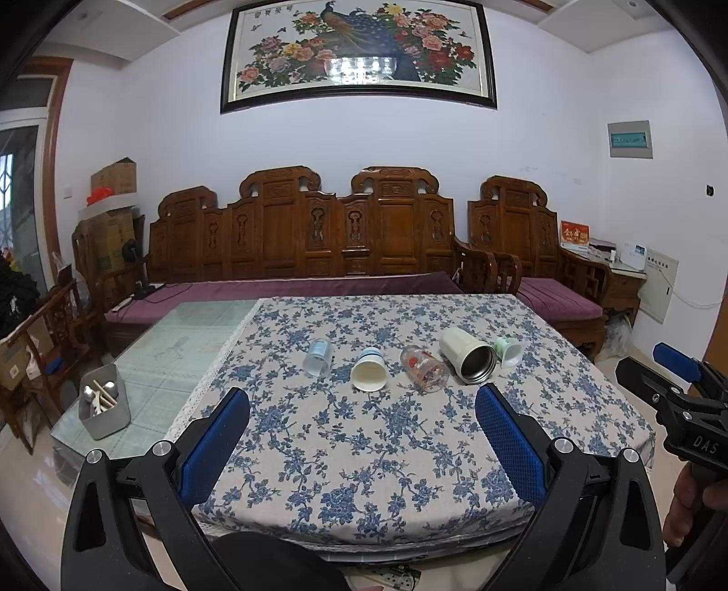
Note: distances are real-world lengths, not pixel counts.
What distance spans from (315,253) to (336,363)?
1102mm

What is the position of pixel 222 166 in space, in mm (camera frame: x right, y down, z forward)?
(-925, -939, 1496)

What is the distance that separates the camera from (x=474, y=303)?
0.951m

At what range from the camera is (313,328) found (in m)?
0.790

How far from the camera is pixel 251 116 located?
1377 millimetres

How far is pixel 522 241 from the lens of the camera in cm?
159.1

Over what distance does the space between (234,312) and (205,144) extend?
138.9cm

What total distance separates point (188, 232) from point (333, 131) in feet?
3.823

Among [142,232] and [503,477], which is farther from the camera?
[142,232]

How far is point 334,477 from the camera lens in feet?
1.168

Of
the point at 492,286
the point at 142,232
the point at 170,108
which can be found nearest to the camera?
the point at 492,286

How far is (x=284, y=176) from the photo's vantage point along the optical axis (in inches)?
59.70

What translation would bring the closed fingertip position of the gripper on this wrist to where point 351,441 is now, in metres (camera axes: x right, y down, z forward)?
(-0.019, 0.181, 0.291)

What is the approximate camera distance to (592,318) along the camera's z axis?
1.088 metres

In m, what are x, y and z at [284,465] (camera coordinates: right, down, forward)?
(-0.122, 0.241, 0.370)

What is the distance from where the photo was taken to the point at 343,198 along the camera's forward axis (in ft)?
5.133

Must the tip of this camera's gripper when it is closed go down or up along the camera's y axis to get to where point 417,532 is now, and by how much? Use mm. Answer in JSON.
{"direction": "down", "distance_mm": 268}

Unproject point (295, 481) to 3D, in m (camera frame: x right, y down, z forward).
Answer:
(-0.099, 0.252, 0.344)

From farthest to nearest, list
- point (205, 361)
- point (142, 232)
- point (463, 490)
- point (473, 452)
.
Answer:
point (142, 232) → point (205, 361) → point (473, 452) → point (463, 490)

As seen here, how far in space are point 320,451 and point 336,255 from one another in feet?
4.361

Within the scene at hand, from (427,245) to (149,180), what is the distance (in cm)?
208.2

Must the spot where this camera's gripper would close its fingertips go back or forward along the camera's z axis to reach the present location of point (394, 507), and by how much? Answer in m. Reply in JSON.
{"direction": "forward", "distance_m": 0.174}

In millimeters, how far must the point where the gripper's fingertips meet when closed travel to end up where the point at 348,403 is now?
406

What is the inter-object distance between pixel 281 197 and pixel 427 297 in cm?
111.7

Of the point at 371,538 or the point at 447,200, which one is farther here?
the point at 447,200

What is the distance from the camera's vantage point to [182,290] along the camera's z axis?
146.1cm
